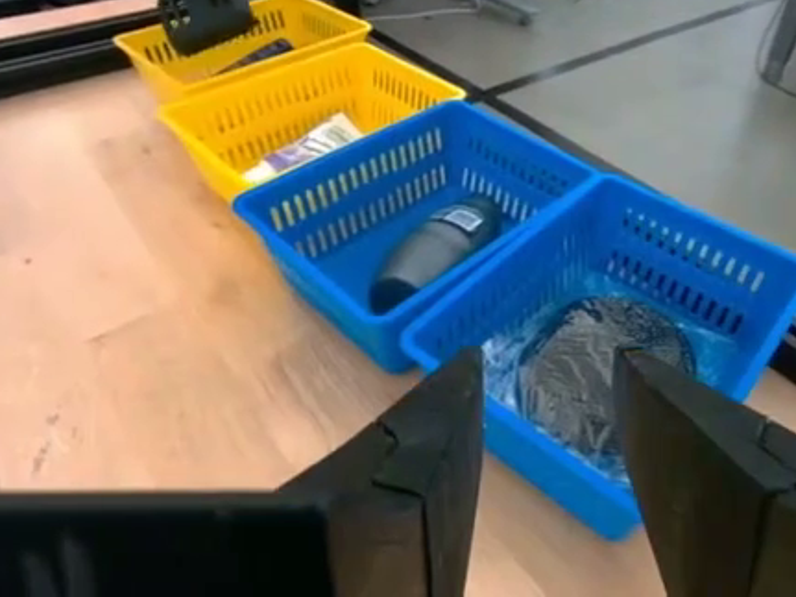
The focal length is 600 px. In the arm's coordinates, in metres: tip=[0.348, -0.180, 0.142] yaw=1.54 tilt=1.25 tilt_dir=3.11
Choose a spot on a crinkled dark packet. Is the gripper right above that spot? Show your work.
Crinkled dark packet: pixel (588, 366)
Going straight down, the gripper lands: below the image
Error right in the image ≈ 0.037 m
Error up in the image ≈ 0.118 m
Image right, in the arm's axes = (cos(yaw), sin(yaw)) = (cos(1.54), sin(1.54)) = (0.031, 1.000)
Image up, in the arm's axes = (-sin(yaw), cos(yaw)) = (-1.000, 0.031)
Move = error right × image right + error up × image up = 0.037 × (0.031, 1.000) + 0.118 × (-1.000, 0.031) = (-0.117, 0.041) m
New position = tip + move = (0.348, -0.180) + (-0.117, 0.041) = (0.231, -0.139) m
Distance to move = √((-0.117)² + 0.041²) = 0.124 m
Lined up (within 0.02 m)? 0.124 ≥ 0.02, so no
